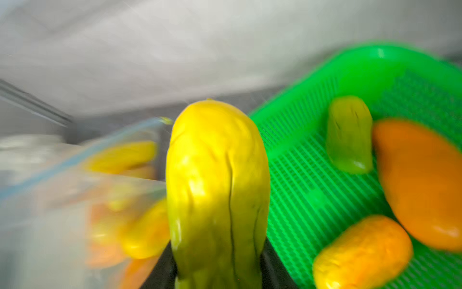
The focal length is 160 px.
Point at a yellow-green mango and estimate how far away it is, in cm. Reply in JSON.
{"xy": [217, 187], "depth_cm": 6.7}
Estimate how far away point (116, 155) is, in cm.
28.7
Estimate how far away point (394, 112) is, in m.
0.237
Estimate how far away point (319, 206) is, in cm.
25.1
